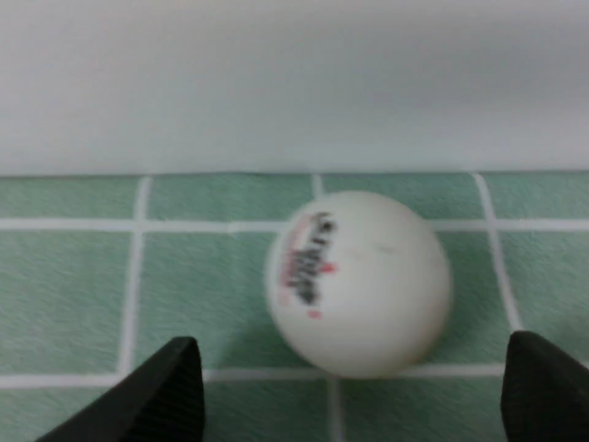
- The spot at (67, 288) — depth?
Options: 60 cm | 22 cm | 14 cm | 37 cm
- 14 cm
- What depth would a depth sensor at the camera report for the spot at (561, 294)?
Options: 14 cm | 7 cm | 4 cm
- 14 cm
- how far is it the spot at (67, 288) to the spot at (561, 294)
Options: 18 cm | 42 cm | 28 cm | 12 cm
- 12 cm
